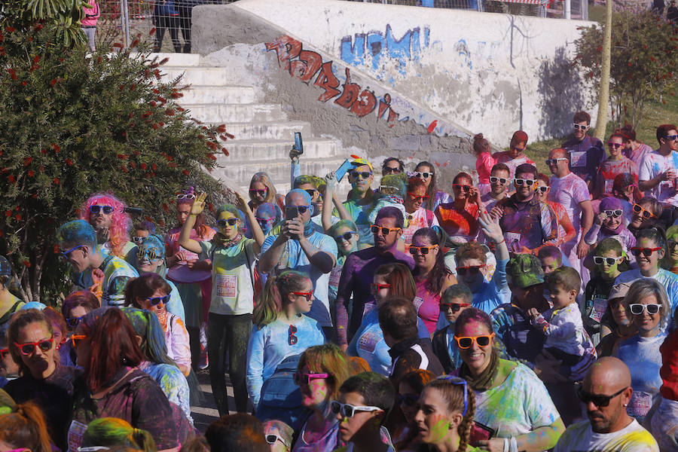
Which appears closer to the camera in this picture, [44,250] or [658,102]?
[44,250]

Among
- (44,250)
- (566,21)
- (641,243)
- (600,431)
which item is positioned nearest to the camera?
(600,431)

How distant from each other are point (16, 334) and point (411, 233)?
4185 millimetres

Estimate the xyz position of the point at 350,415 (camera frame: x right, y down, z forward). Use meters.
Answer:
(0.05, 0.82, 3.68)

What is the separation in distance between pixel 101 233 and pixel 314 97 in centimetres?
759

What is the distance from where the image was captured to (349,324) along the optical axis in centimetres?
641

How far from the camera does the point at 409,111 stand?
45.7 feet

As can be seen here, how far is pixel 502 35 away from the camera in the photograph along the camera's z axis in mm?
17234

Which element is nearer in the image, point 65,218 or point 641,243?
point 641,243

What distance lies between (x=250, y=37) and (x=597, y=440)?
11.6 m

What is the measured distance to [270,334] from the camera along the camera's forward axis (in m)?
5.42

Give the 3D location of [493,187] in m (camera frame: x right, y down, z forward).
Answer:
(1.52, -0.38, 8.38)

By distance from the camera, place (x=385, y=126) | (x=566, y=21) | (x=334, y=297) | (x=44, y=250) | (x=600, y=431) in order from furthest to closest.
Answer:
(x=566, y=21)
(x=385, y=126)
(x=44, y=250)
(x=334, y=297)
(x=600, y=431)

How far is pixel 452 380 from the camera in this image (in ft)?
11.8

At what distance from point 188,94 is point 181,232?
6479mm

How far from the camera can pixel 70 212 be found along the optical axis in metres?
8.45

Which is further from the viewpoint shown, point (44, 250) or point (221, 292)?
point (44, 250)

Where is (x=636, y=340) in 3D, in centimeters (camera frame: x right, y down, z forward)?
(175, 67, 500)

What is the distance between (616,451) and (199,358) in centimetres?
479

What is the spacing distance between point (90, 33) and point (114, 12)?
1304 millimetres

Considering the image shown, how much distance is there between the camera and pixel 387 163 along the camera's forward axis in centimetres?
885

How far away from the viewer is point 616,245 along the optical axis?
21.4 feet

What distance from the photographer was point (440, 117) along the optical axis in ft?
45.5
